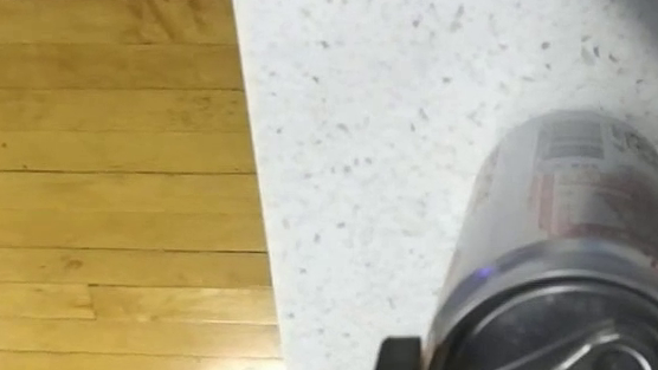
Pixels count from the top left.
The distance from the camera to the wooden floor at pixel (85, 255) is 1.35 m.
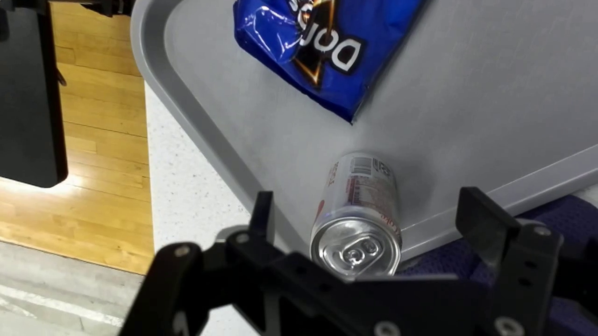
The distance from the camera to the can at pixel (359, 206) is 0.21 m.
